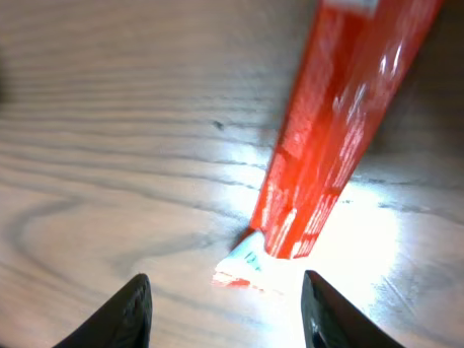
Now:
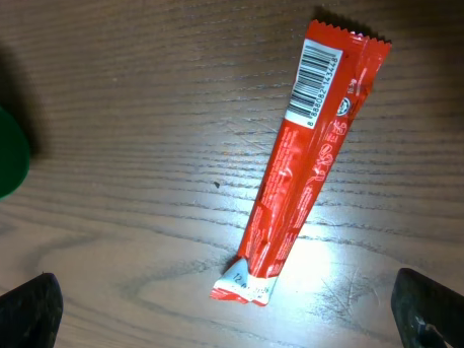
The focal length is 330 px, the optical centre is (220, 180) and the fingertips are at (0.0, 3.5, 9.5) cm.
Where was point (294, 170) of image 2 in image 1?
[336, 88]
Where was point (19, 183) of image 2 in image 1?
out of view
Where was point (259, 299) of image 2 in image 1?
[279, 288]
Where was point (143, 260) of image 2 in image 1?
[133, 231]
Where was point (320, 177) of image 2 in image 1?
[380, 99]
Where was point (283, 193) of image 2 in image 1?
[317, 132]
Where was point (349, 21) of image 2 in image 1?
out of view
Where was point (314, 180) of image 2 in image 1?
[369, 105]
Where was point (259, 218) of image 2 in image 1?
[280, 172]
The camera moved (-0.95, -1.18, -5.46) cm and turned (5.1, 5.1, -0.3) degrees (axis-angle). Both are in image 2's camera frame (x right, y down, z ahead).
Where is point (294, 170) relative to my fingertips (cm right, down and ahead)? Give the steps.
In image 1: (336, 88)
Lens distortion: small
Without the rotation = (336, 88) rotated by (-5.1, -5.1, 0.3) degrees = (302, 121)
Parallax in y = 121 - 170 = -49 px
Pixels from centre = 121 - 180 = -59 px
Depth = (focal length * move down - pixels from centre * move ahead) / parallax = (330 * (-1.18) - (-59) * (-5.46)) / (-49) = (-389.4 - 322.14) / (-49) = -711.54 / (-49) = 14.5 cm
Right of the camera = (x - centre x) * depth / focal length = (294 - 220) * 14.5 / 330 = 3.3 cm
Down from the camera = (y - centre y) * depth / focal length = (170 - 180) * 14.5 / 330 = -0.4 cm
From the fingertips = (right, down, depth) - fingertips = (3.3, -0.4, 14.5) - (0.0, 3.5, 9.5) = (3.3, -3.9, 5.0) cm
Would the fingertips close on that exact spot? no
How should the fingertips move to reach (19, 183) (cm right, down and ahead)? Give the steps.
In image 1: out of view, so can't triangulate
Depth ≈ 20.0 cm
Right of the camera = (x - centre x) * depth / focal length = (19 - 220) * 20.0 / 330 = -12.2 cm
Down from the camera = (y - centre y) * depth / focal length = (183 - 180) * 20.0 / 330 = 0.2 cm
From the fingertips = (right, down, depth) - fingertips = (-12.2, 0.2, 20.0) - (0.0, 3.5, 9.5) = (-12.2, -3.3, 10.5) cm
Would the fingertips close on that exact spot? no
